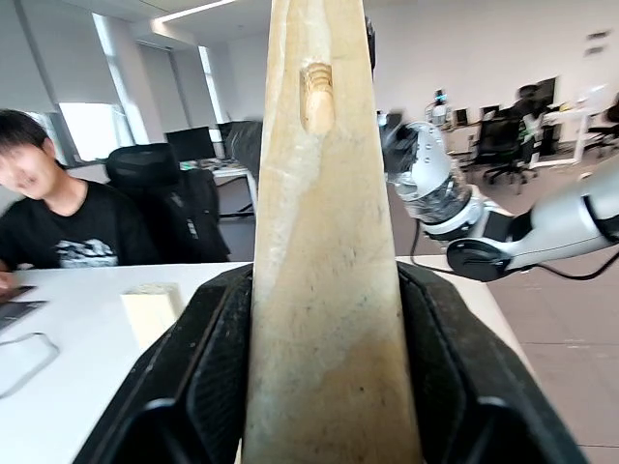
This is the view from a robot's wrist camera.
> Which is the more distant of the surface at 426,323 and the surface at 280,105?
the surface at 280,105
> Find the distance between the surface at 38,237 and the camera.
84.2 cm
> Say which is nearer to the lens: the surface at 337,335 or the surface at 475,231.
the surface at 337,335
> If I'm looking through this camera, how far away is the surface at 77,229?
85.4 cm
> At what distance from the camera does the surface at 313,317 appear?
7.0 cm
